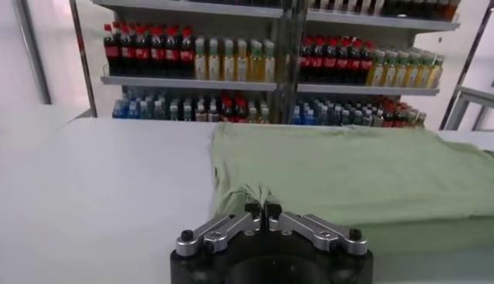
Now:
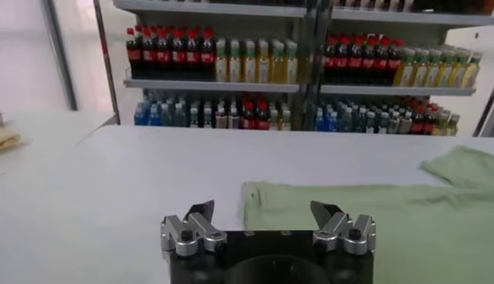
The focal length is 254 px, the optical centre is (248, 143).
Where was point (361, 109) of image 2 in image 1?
[336, 108]
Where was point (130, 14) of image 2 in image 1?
[108, 10]
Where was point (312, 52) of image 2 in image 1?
[288, 52]
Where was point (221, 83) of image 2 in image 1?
[201, 81]
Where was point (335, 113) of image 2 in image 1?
[311, 111]
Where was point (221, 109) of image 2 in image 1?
[201, 107]
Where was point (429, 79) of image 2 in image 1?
[398, 80]
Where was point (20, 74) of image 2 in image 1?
out of view
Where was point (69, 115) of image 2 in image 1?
[43, 108]
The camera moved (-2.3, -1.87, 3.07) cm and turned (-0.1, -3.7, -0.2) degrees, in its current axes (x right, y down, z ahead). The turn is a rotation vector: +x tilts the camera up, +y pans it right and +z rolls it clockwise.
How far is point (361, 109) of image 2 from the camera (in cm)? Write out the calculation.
Same point in image 1: (336, 108)
Lens distortion: small
Without the rotation = (336, 108) rotated by (0.1, 3.7, 0.2) degrees = (355, 107)
Disparity in x = 355 − 361 = -6 px, too small to triangulate
Estimated depth ≈ 142.8 cm
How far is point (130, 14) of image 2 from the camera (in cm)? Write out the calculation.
Same point in image 1: (108, 10)
Lens distortion: small
Without the rotation = (108, 10) rotated by (0.1, 3.7, 0.2) degrees = (129, 13)
Disparity in x = 129 − 130 = -1 px, too small to triangulate
Estimated depth ≈ 152.3 cm
